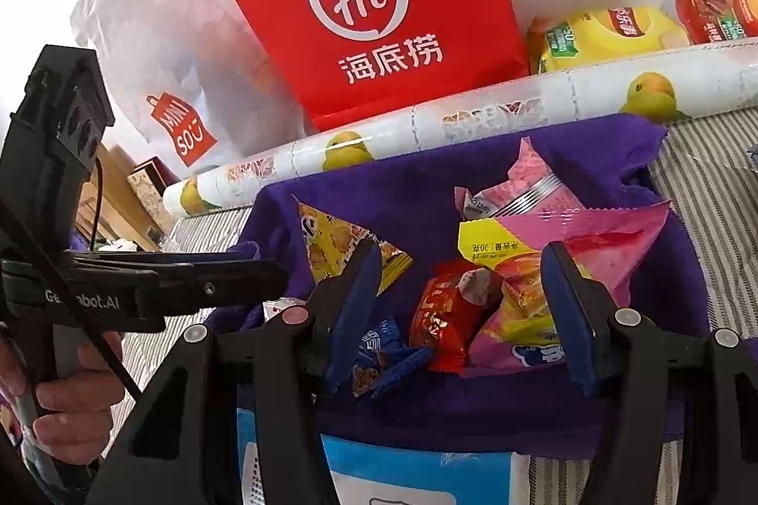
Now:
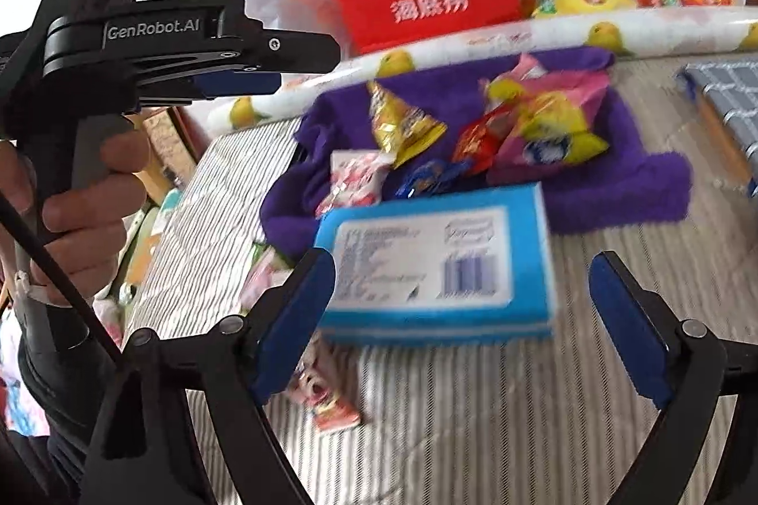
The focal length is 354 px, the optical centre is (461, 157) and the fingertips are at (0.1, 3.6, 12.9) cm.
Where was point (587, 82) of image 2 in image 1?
[630, 233]
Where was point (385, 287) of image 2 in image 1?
out of view
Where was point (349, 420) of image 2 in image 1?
out of view
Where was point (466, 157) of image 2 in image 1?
[425, 342]
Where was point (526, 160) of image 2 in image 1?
[518, 361]
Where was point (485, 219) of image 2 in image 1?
out of view
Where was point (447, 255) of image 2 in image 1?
out of view
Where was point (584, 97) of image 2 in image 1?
[625, 266]
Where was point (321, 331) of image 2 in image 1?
out of view
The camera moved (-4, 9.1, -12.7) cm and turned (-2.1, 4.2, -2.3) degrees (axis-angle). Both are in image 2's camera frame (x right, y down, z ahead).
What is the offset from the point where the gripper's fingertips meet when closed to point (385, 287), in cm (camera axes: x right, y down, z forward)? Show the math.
Same point in image 1: out of view, so can't triangulate
Depth ≈ 19.5 cm
Right of the camera ≈ -4.5 cm
Down from the camera ≈ 7.7 cm
From the fingertips = (right, down, depth) − fingertips = (-4.5, 7.7, 19.5) − (0.1, 3.6, 12.9) = (-4.6, 4.1, 6.6) cm
If I closed now, would that point be between the fingertips? no
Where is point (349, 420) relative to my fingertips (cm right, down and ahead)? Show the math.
Same point in image 1: out of view, so can't triangulate
Depth ≈ 17.8 cm
Right of the camera ≈ -7.4 cm
Down from the camera ≈ 17.5 cm
From the fingertips = (right, down, depth) − fingertips = (-7.4, 17.5, 17.8) − (0.1, 3.6, 12.9) = (-7.5, 13.9, 4.9) cm
If I closed now, would that point be between the fingertips? no
